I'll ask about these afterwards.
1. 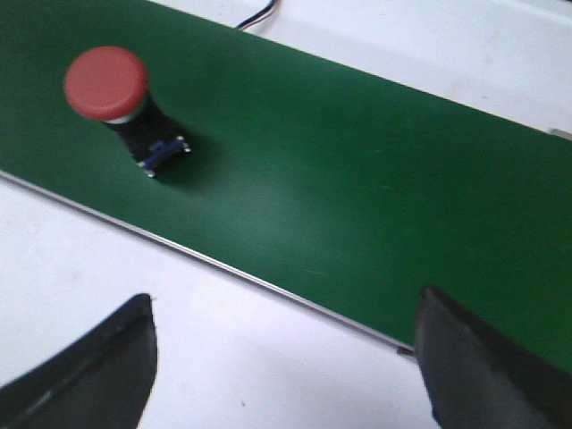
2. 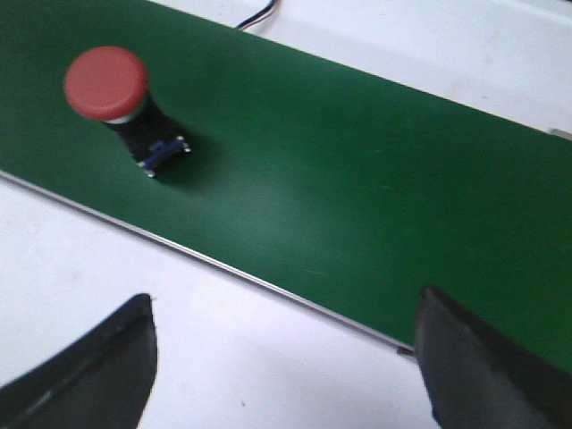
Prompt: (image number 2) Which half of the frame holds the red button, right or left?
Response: left

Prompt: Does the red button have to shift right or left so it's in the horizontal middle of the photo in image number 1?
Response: right

